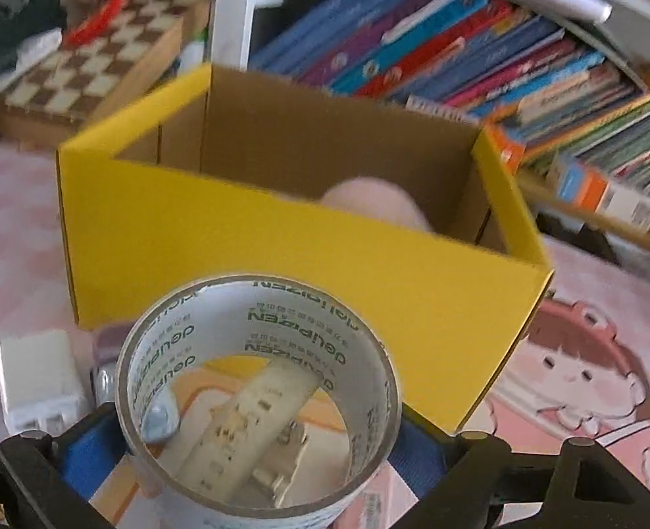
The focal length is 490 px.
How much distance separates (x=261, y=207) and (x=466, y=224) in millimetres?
208

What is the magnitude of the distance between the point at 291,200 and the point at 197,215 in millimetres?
45

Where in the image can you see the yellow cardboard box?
(301, 277)

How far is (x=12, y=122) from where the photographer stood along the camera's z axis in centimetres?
43.6

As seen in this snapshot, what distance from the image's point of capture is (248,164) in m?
0.43

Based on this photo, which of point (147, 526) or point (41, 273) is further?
point (41, 273)

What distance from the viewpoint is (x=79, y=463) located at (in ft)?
0.29

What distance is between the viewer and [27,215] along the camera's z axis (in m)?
0.35

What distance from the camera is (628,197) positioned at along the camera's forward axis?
51.1 centimetres

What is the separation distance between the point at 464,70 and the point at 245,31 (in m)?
0.26

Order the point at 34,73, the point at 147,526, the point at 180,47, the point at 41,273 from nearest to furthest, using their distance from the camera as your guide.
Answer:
the point at 147,526
the point at 41,273
the point at 34,73
the point at 180,47

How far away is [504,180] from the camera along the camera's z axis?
0.973 ft

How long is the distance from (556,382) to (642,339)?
160 millimetres

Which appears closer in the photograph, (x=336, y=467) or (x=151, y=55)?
(x=336, y=467)

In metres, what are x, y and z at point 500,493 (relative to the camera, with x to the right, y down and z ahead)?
(0.033, 0.040, 0.078)

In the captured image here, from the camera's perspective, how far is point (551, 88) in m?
0.53

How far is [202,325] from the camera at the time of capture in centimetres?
14.5

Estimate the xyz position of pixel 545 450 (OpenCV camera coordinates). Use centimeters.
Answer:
(14.3, 11.3, 27.4)
